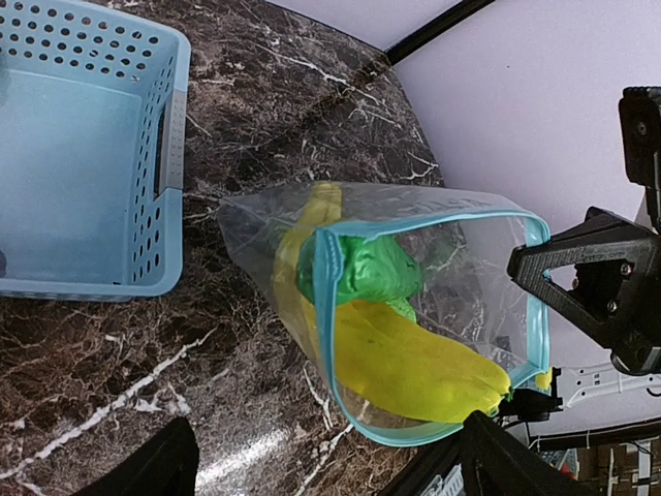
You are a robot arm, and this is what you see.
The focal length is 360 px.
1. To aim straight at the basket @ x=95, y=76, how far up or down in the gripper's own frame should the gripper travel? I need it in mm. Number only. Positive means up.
127
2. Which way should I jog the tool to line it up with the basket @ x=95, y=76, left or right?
left
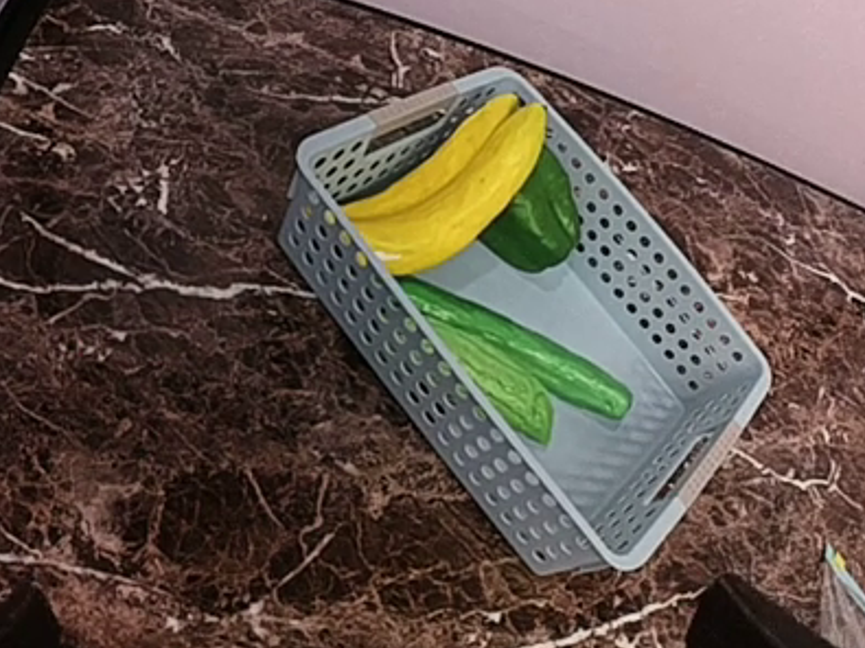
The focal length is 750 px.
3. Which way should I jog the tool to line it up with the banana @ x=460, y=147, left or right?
right
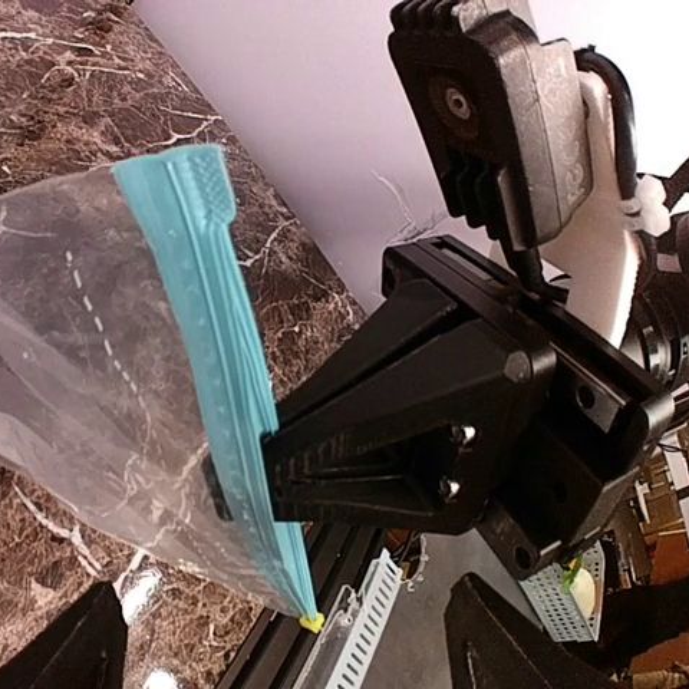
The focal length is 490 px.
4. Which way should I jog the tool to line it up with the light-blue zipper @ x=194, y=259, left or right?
left
